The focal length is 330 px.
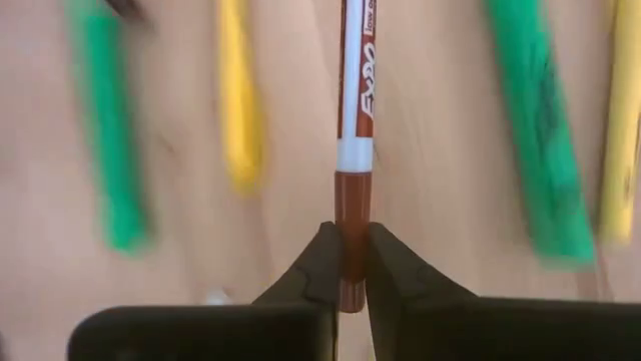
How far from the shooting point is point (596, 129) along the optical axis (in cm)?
13.0

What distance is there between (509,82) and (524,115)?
15 millimetres

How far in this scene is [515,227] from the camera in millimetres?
138

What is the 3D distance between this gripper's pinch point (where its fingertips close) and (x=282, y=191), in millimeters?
58

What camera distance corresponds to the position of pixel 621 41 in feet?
0.403

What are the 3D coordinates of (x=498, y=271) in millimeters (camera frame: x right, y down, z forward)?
(78, 38, 141)

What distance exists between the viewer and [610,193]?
0.417ft

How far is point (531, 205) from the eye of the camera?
128 millimetres

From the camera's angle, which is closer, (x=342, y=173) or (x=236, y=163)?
(x=342, y=173)

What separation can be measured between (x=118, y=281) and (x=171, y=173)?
6.9 centimetres

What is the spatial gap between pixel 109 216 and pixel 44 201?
0.197 ft

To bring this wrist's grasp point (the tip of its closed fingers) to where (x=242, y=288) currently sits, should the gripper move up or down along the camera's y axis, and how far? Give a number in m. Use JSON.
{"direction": "down", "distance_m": 0.035}

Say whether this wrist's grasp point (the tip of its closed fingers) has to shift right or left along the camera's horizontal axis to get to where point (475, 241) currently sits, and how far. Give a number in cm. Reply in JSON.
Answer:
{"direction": "right", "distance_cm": 5.8}

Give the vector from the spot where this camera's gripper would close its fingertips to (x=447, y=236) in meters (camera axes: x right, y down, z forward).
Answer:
(0.047, 0.005, 0.035)

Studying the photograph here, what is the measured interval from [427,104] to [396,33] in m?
0.035

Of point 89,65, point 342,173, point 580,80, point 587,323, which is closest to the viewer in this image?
point 587,323

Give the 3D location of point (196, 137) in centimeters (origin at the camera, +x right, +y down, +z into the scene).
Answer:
(-6.2, -2.3, 16.6)

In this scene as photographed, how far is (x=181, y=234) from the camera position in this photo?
0.557ft

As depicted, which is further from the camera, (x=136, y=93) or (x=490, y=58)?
(x=136, y=93)

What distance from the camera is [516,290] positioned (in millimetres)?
140

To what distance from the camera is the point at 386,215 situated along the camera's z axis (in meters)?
0.149

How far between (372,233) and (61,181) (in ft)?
0.605

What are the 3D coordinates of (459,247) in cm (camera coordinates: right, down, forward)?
(6.2, 2.8, 14.3)

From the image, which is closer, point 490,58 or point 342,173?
point 342,173

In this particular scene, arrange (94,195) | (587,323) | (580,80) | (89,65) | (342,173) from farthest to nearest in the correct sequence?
1. (94,195)
2. (89,65)
3. (580,80)
4. (342,173)
5. (587,323)

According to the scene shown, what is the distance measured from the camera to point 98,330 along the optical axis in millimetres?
35

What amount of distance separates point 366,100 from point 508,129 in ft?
0.257
